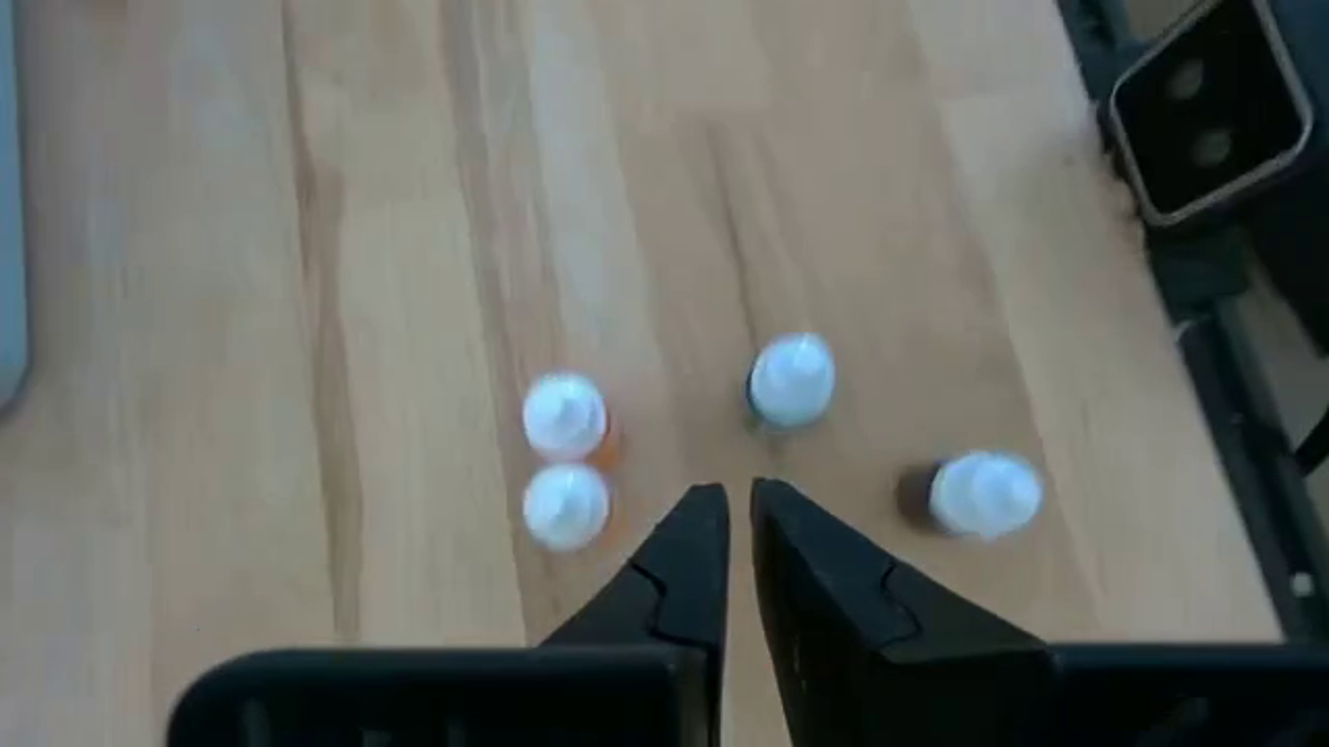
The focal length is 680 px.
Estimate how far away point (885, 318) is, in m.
0.19
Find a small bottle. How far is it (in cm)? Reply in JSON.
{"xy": [565, 507], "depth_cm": 13.4}
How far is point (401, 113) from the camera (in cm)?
20.0
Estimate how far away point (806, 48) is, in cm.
20.2
